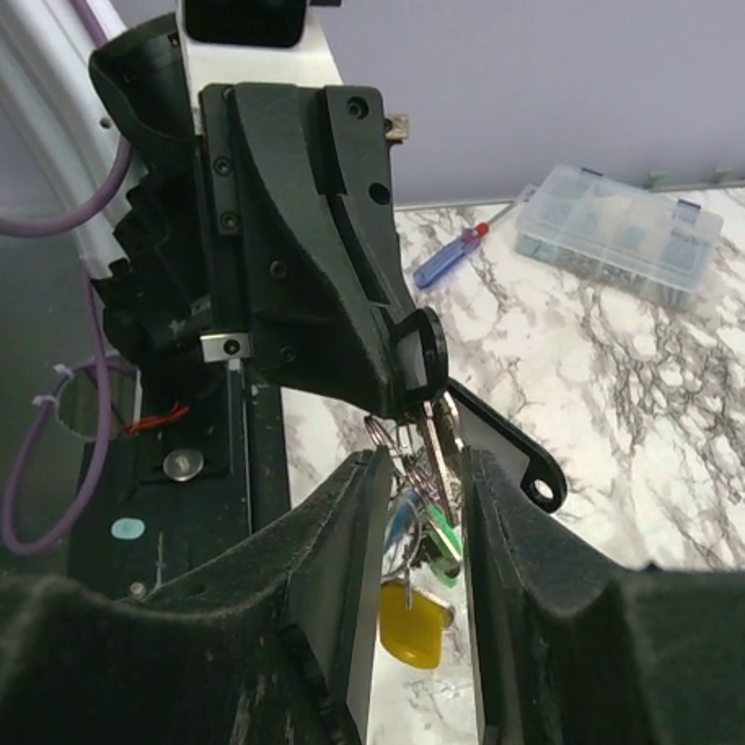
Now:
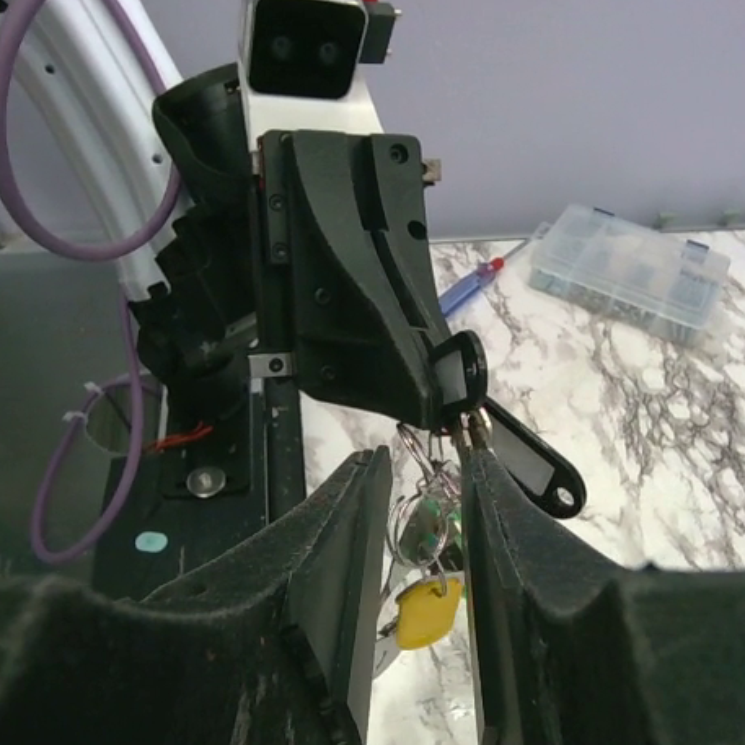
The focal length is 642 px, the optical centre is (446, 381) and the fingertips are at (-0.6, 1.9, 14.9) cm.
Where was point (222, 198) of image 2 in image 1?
[171, 163]
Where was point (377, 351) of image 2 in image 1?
[335, 331]
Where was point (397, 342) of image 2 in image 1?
[354, 321]
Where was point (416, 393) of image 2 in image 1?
[375, 378]
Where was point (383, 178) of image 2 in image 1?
[341, 136]
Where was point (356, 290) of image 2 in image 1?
[309, 264]
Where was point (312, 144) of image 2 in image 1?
[257, 98]
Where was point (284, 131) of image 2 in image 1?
[226, 84]
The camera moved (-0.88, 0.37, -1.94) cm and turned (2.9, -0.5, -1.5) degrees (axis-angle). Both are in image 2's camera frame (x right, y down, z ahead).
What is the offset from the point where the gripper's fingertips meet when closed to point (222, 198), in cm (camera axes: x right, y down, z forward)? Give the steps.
Match in image 1: (171, 163)
Lens distortion: small
Corrected for the turn = (171, 163) rotated by (-2.9, 0.5, 1.5) degrees = (187, 193)
Shift in x = 187 - 222 = -35 px
Pixels from centre = 187 - 446 = -259 px
Depth = (focal length · move right - pixels from centre · move ahead) / shift = (642 · (-0.88) - (-259) · (-1.94)) / (-35) = (-564.96 - 502.46) / (-35) = -1067.42 / (-35) = 30.5 cm
Right of the camera = (x - centre x) · depth / focal length = (222 - 446) · 30.5 / 642 = -10.6 cm
Down from the camera = (y - centre y) · depth / focal length = (198 - 381) · 30.5 / 642 = -8.7 cm
Offset = (right, down, depth) - fingertips = (-10.6, -8.7, 30.5) - (-0.6, 1.9, 14.9) = (-10.0, -10.6, 15.6) cm
Between the fingers? no
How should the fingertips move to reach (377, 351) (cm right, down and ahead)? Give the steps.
Match in image 1: (335, 331)
Lens distortion: small
Corrected for the turn = (335, 331) rotated by (-2.9, 0.5, 1.5) degrees = (342, 361)
Shift in x = 342 - 377 = -35 px
Pixels from centre = 342 - 446 = -104 px
Depth = (focal length · move right - pixels from centre · move ahead) / shift = (642 · (-0.88) - (-104) · (-1.94)) / (-35) = (-564.96 - 201.76) / (-35) = -766.72 / (-35) = 21.9 cm
Right of the camera = (x - centre x) · depth / focal length = (377 - 446) · 21.9 / 642 = -2.4 cm
Down from the camera = (y - centre y) · depth / focal length = (351 - 381) · 21.9 / 642 = -1.0 cm
Offset = (right, down, depth) - fingertips = (-2.4, -1.0, 21.9) - (-0.6, 1.9, 14.9) = (-1.8, -2.9, 7.0) cm
Between the fingers? no
